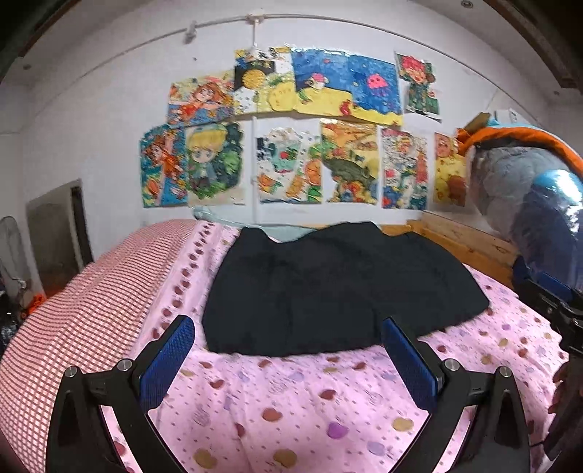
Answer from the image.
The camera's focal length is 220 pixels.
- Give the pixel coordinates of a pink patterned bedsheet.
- 302,407
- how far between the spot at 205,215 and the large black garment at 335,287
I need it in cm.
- 62.0 centimetres
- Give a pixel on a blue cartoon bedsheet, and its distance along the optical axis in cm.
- no blue cartoon bedsheet visible
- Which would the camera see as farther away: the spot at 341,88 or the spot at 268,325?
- the spot at 341,88
